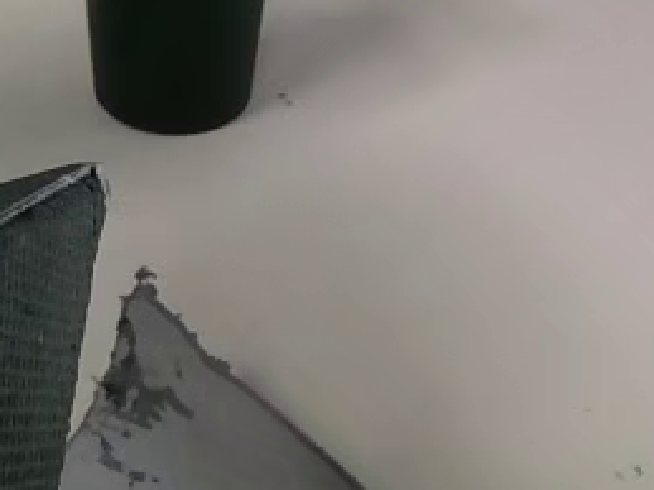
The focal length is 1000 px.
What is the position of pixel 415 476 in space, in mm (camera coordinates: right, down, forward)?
(21, 53, 235)

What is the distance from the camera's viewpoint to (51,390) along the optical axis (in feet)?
0.294

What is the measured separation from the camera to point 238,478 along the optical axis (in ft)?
0.686

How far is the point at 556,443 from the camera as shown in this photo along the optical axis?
24.1 cm

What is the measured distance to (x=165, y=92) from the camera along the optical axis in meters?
0.343

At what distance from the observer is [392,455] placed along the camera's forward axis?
0.787ft

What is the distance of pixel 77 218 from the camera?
95 mm

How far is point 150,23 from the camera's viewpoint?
0.326 m

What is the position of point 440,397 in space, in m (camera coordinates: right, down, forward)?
(0.029, 0.038, 0.255)

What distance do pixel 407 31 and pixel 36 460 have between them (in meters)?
0.369

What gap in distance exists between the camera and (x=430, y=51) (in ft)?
1.365

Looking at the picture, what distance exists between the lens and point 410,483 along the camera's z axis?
0.764ft

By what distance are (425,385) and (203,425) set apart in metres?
0.068

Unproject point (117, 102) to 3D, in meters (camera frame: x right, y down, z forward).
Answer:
(-0.073, -0.050, 0.349)
